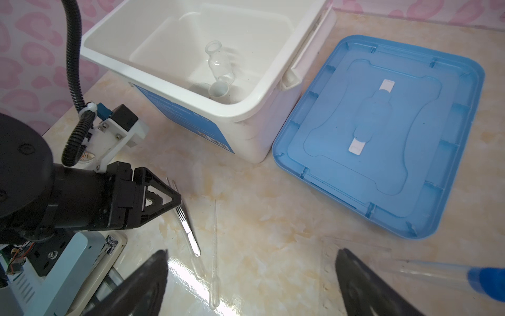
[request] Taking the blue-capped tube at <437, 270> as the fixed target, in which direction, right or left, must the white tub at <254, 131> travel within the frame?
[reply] Right.
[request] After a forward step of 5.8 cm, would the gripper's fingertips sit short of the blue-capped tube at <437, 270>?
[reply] Yep.
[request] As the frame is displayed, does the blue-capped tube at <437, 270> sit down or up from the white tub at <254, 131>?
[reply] Down.
